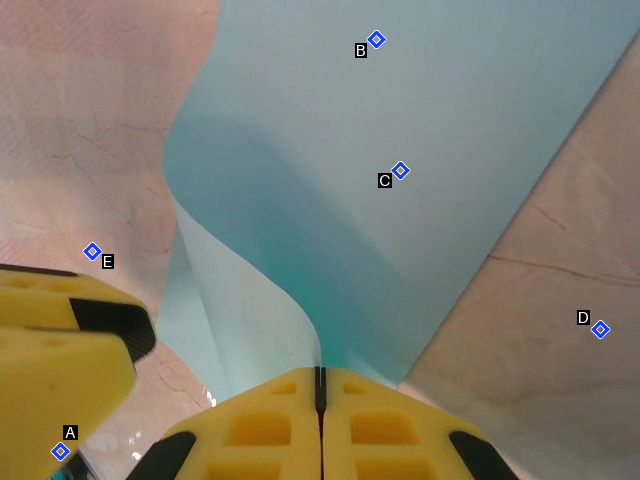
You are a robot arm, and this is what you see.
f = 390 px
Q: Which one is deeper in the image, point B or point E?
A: Farther: point E
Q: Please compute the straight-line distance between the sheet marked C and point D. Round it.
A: Around 5 centimetres.
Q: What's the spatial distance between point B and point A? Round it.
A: The distance is about 11 centimetres.
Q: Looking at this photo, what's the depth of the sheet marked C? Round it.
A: Approximately 9 centimetres.
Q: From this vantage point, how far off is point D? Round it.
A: Close to 7 centimetres.
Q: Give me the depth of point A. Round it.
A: Close to 8 centimetres.
